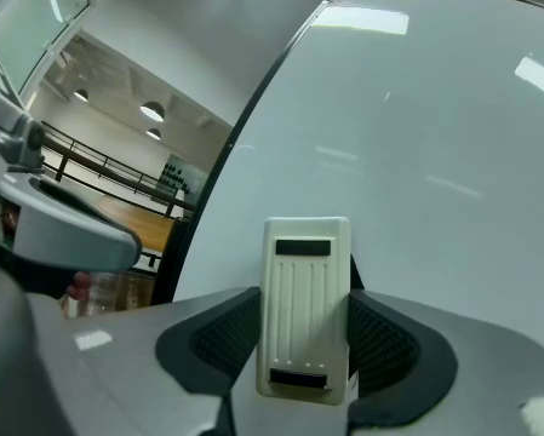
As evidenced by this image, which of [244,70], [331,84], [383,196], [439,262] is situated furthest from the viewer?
[244,70]

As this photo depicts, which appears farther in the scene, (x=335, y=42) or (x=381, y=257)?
(x=335, y=42)

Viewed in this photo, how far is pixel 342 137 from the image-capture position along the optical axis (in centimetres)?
16.4

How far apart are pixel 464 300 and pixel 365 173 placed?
0.125m

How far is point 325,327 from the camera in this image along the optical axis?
89 mm

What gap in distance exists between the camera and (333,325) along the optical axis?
0.088m

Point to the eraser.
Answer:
(307,307)

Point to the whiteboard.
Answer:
[485,171]

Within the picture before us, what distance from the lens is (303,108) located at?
204 millimetres

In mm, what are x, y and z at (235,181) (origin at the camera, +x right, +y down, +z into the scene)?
(-48, -47, 237)

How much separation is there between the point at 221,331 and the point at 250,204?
0.154 meters

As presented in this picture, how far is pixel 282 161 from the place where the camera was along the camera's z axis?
7.89 inches

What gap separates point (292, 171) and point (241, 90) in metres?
2.769

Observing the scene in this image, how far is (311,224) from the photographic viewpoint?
0.100m

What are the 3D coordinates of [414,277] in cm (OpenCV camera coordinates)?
(9.7, 4.4, 10.2)

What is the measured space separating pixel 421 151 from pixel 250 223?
0.599 ft

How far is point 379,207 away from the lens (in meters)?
0.129

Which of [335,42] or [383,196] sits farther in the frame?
[335,42]

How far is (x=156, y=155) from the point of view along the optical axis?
6490mm
